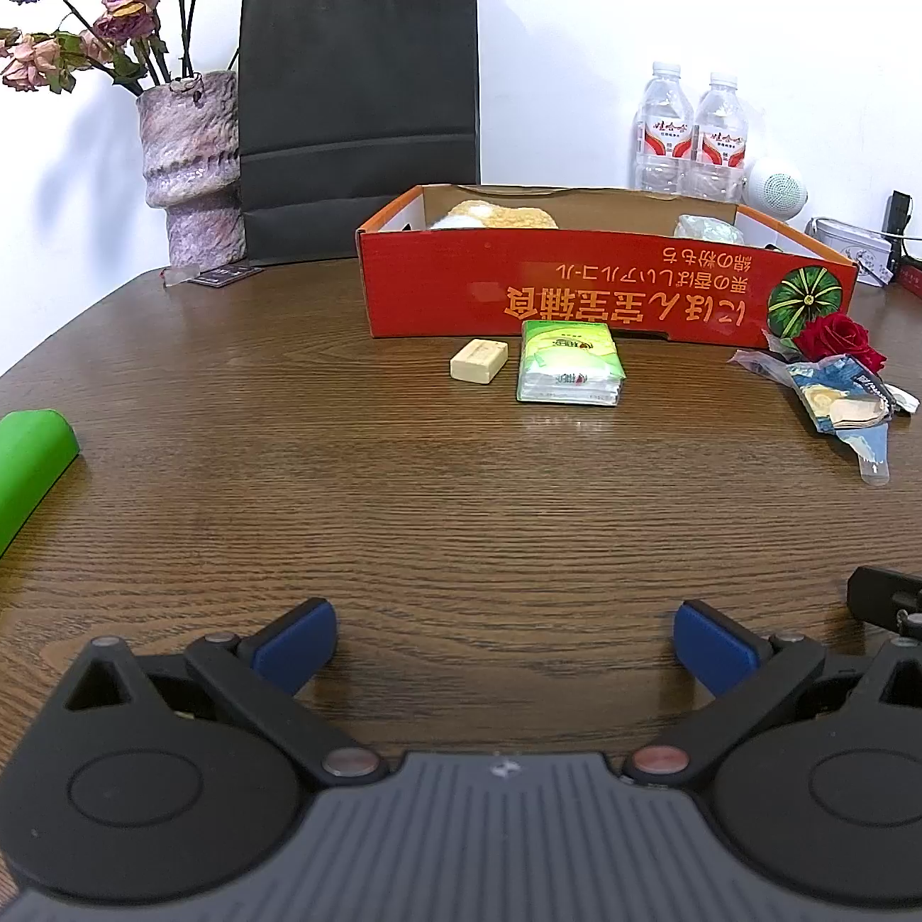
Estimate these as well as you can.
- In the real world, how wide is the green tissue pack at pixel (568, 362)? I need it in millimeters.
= 50
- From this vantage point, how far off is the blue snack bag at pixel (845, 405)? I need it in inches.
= 9.2
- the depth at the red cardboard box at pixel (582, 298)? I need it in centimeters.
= 30.3
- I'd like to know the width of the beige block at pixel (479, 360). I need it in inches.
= 1.1
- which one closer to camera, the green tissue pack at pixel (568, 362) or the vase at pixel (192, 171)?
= green tissue pack
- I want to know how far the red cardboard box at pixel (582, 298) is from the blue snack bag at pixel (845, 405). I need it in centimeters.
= 16.2
